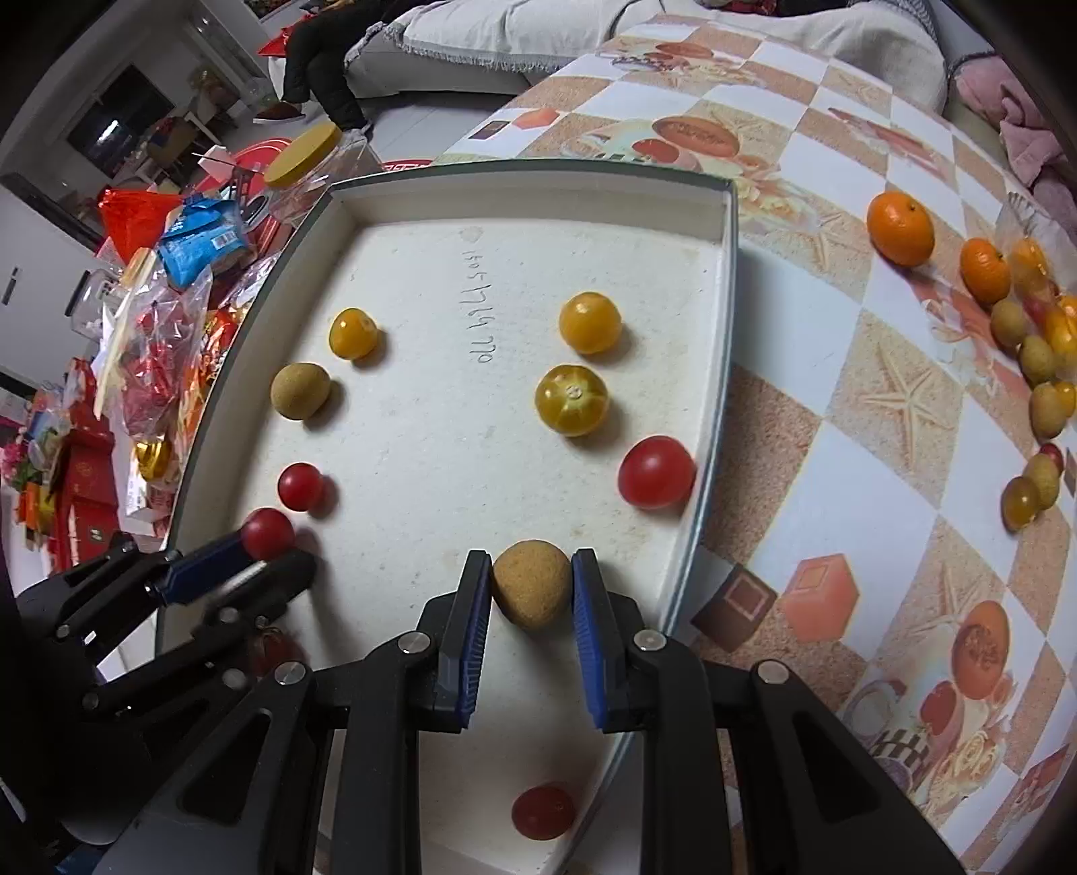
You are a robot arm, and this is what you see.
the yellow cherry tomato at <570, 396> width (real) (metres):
0.022
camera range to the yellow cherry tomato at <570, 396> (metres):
0.121
